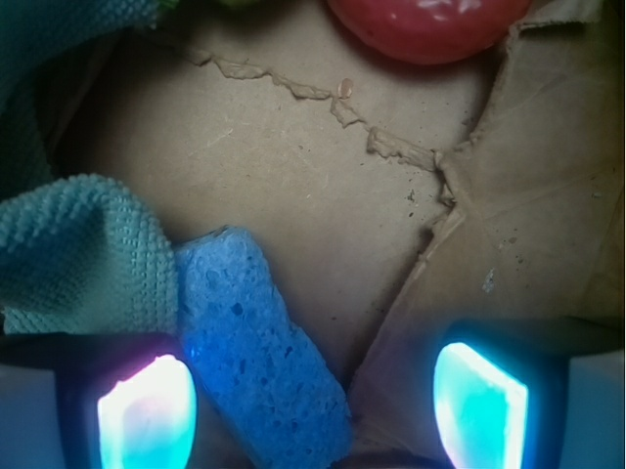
Judging by eye, point (598,262) is 9.7 centimeters from the camera.
Point (478,162) lies at roughly 9.5 centimeters from the camera.
Along the camera's viewing axis, point (584,149) is 9.4 centimeters out.
distance from point (584,149) to point (289,388) is roughly 11.6 centimeters
Seen from the camera, point (354,128) lies at a depth of 10.3 centimeters.
With point (289,388) set to zero depth, point (116,133) sits at 2.1 centimeters.
